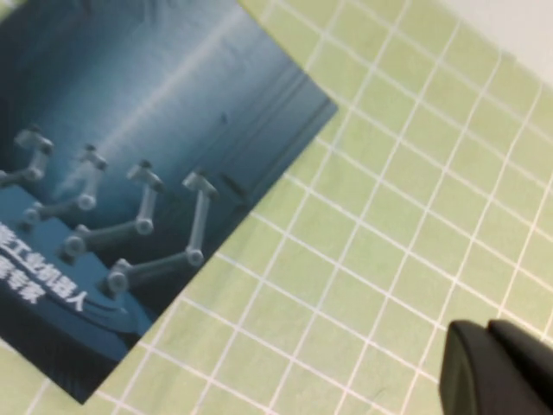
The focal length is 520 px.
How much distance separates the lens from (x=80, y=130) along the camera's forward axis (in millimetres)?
357

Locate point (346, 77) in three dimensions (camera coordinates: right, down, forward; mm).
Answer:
(61, -117, 425)

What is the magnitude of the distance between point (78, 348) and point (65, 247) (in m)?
0.07

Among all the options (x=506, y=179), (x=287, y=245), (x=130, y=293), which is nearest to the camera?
(x=130, y=293)

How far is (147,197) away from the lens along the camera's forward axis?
36.5 cm

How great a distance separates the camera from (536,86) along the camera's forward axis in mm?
475

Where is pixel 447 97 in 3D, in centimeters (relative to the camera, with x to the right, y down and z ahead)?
(15.0, -10.7, 44.9)

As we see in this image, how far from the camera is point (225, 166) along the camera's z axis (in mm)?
384

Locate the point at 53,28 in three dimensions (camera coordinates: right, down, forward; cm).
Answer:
(-15.0, -13.2, 35.9)

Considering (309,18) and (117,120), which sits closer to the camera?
(117,120)

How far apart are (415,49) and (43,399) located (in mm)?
389

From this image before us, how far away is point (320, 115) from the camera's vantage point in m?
0.41

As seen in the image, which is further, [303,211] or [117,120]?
[303,211]

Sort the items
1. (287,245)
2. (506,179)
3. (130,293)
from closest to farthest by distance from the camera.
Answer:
(130,293)
(287,245)
(506,179)

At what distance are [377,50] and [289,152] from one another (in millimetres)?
120

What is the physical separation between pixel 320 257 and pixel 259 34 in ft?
0.58

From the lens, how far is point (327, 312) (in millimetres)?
400

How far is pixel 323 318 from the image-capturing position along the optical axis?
399 millimetres

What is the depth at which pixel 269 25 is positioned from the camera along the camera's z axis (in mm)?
409

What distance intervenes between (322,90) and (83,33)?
0.591 ft

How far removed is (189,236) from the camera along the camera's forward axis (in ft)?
1.22

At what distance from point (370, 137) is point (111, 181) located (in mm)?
206

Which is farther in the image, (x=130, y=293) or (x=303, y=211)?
(x=303, y=211)
